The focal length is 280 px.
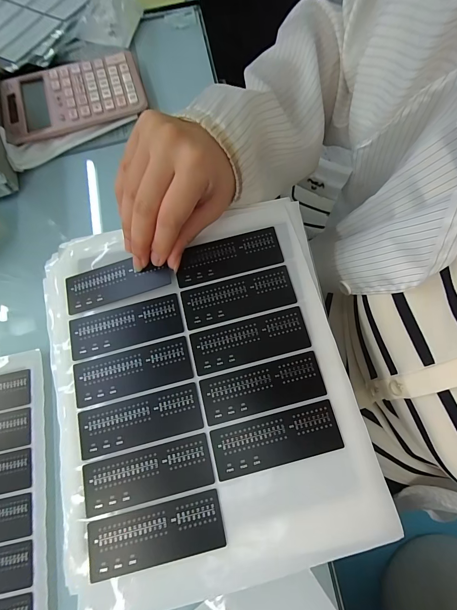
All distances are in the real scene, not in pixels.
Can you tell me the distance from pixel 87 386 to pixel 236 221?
18.7 centimetres

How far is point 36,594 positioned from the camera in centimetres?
22.7

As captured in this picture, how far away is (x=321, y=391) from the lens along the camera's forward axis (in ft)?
0.670

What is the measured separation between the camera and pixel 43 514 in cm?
24.9

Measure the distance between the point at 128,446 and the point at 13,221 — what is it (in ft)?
1.142

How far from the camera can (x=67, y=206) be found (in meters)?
0.437

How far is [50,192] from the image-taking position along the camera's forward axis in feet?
1.371

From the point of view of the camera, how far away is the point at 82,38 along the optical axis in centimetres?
45.8

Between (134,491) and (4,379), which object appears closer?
(134,491)

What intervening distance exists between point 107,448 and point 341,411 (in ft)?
0.588

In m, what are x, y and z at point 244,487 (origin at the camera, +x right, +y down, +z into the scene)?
(0.012, 0.131, 0.186)

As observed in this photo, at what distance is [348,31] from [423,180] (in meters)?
0.169

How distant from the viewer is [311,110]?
10.71 inches

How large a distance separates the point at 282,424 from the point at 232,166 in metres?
0.197

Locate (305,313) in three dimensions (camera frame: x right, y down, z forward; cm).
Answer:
(6.6, 0.9, 23.0)

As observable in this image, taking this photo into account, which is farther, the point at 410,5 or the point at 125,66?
the point at 125,66

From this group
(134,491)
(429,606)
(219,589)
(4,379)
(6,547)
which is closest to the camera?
(219,589)

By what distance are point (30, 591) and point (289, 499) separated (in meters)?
0.243

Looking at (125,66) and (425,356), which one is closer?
(425,356)

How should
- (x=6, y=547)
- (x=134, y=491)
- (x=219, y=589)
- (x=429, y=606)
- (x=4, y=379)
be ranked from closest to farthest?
(x=219, y=589)
(x=134, y=491)
(x=6, y=547)
(x=4, y=379)
(x=429, y=606)

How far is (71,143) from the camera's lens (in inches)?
15.81

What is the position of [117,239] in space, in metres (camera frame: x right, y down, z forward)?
(-0.099, -0.056, 0.276)

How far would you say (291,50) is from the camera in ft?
0.941
